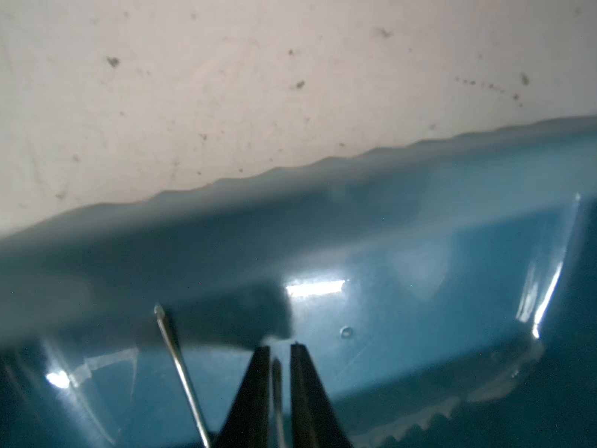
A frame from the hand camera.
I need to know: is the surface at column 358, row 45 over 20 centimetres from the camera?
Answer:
no
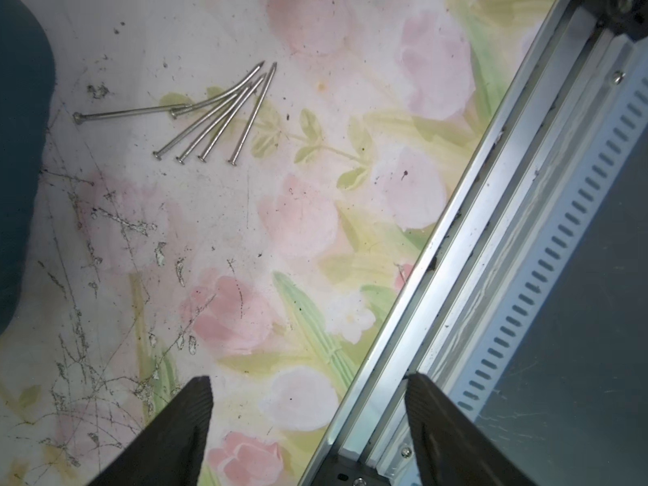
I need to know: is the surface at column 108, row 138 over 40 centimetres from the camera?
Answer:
no
